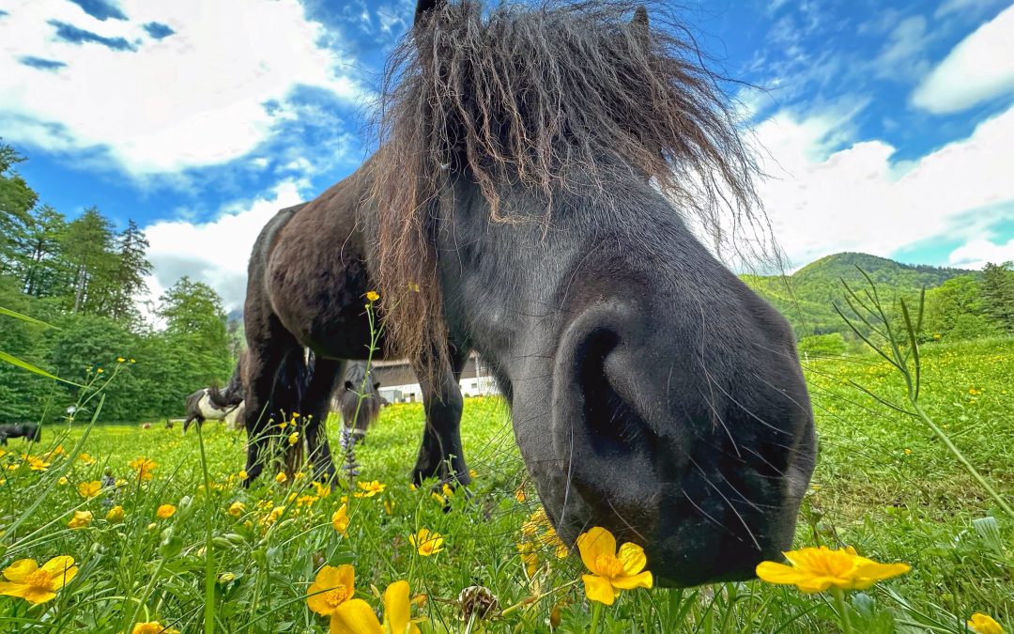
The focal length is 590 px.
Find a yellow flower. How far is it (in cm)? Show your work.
Position in the image: (827, 570)
Endpoints: (757, 570), (909, 568)
Span in pixels = √((909 - 757)² + (570 - 568)²) = 152 px
Real span ≈ 2.7 cm
Depth = focal length · real span / span in pixels = 590 · 2.7 / 152 = 10.5 cm
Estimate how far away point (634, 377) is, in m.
0.146
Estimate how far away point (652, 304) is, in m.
0.154
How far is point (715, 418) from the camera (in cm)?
14.1
